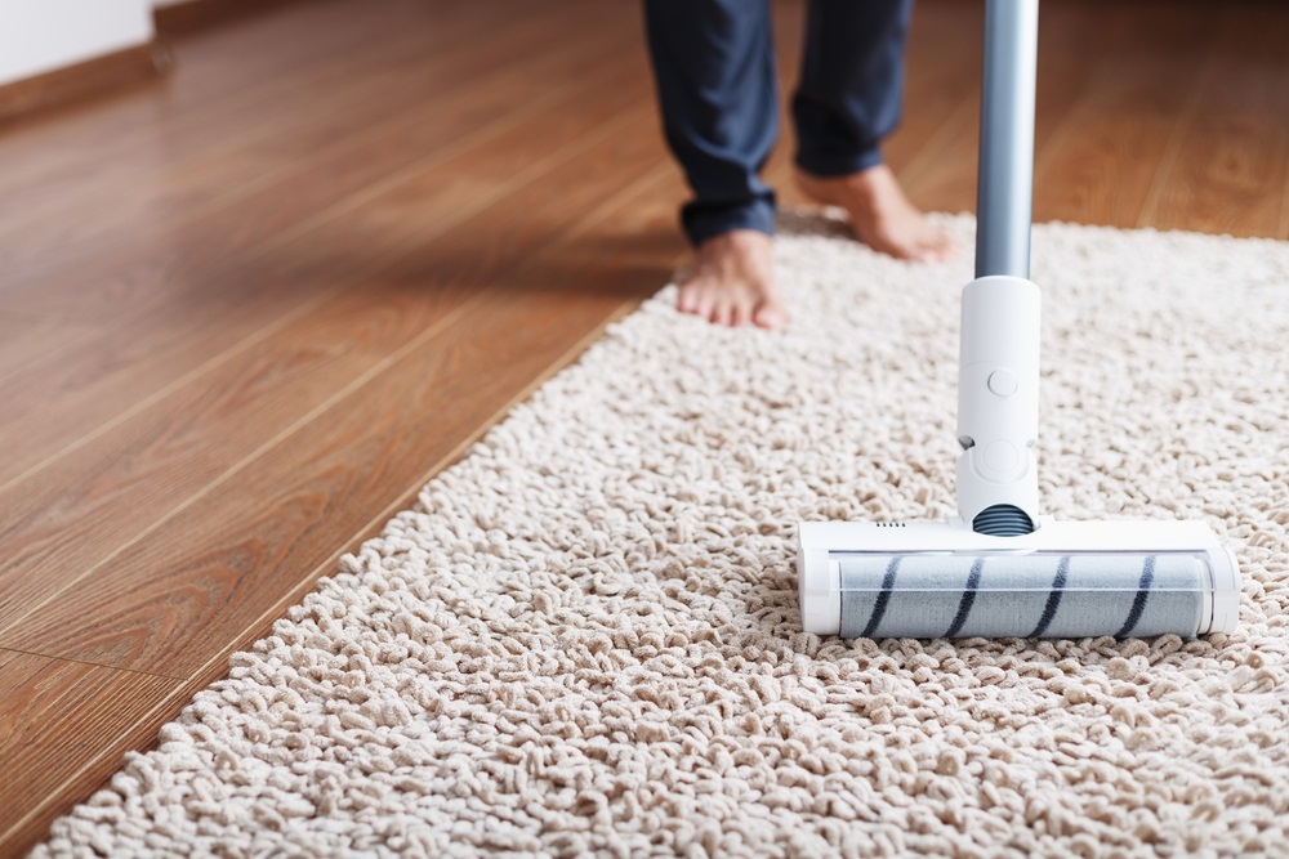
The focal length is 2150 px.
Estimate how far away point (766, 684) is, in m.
1.22
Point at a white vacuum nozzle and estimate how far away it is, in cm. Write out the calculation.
Pixel: (1015, 580)
Edges: (798, 580), (1235, 580)
Size in the image = 1235 − 798 = 437 px
Actual size ≈ 25.0 cm
Depth = focal length × actual size / size in the image = 2150 × 25.0 / 437 = 123.0 cm
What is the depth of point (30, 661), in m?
1.27
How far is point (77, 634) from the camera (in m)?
1.29
